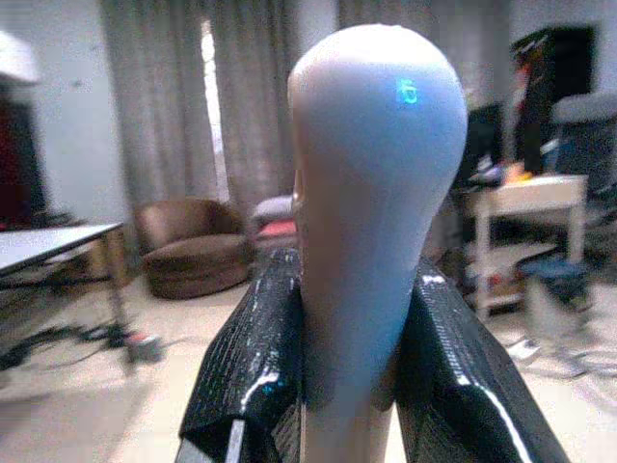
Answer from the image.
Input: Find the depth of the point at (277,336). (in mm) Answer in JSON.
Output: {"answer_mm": 61}
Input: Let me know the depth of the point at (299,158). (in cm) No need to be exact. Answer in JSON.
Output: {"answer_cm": 6}
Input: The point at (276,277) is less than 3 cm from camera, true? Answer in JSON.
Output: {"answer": false}
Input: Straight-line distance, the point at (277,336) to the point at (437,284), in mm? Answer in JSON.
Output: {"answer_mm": 33}
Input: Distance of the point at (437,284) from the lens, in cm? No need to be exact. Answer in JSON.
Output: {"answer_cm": 7}
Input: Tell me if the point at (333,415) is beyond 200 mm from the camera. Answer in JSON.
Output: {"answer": false}
